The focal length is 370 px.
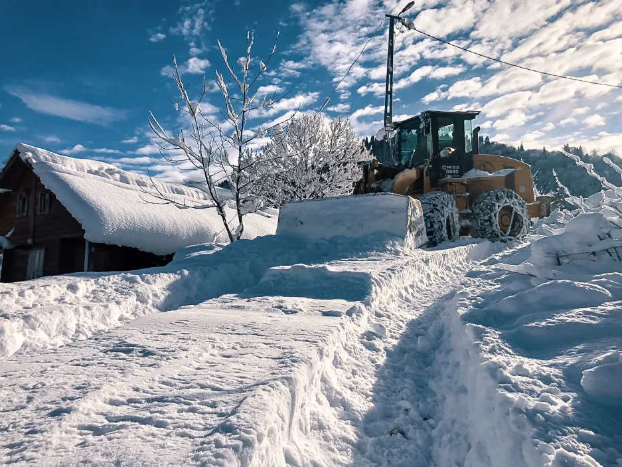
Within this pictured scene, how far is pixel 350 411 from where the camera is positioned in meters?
2.31

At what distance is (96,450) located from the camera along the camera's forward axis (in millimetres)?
1411

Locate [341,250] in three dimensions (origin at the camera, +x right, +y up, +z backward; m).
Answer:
(0.56, -0.30, -6.77)

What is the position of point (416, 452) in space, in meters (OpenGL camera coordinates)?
(0.57, -1.17, -1.98)

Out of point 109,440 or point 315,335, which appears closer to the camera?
point 109,440

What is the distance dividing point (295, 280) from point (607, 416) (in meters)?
3.60

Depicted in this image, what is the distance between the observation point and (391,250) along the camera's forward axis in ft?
21.5

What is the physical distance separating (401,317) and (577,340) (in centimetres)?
201

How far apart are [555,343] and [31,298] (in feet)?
16.0

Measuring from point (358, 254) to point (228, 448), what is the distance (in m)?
5.12

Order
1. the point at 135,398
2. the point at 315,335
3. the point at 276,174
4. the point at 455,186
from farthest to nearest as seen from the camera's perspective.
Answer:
the point at 276,174 → the point at 455,186 → the point at 315,335 → the point at 135,398

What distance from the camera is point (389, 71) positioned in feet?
49.3

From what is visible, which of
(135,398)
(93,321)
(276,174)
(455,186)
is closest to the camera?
(135,398)

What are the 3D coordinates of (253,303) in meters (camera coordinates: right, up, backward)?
(-0.61, -0.74, -3.87)

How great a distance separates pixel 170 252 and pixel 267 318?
416 inches

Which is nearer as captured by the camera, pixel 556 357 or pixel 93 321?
pixel 556 357

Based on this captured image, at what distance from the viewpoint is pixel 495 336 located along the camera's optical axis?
2.46m

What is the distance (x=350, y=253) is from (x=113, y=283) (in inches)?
146

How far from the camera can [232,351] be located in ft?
8.03

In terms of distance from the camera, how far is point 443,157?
30.9 feet

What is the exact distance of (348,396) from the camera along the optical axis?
242 centimetres

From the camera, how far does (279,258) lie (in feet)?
22.0

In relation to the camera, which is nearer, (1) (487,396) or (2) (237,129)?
(1) (487,396)
